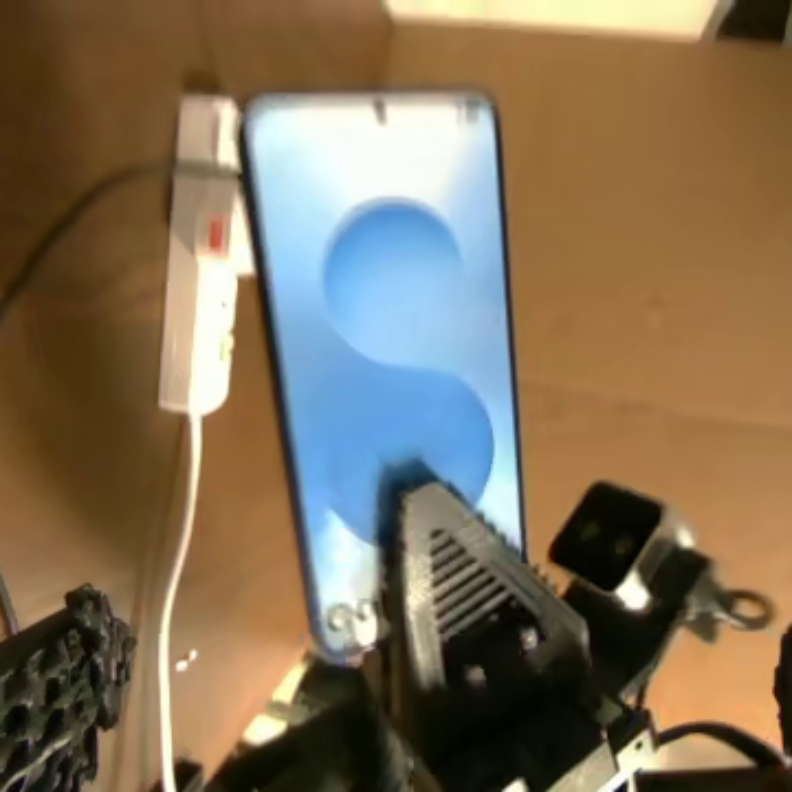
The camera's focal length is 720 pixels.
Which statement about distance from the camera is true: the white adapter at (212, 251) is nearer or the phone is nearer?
The phone is nearer.
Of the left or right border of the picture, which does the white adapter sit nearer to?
Left.
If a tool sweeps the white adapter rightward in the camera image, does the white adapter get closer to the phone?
Yes.
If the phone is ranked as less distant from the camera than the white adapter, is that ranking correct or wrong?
Correct.
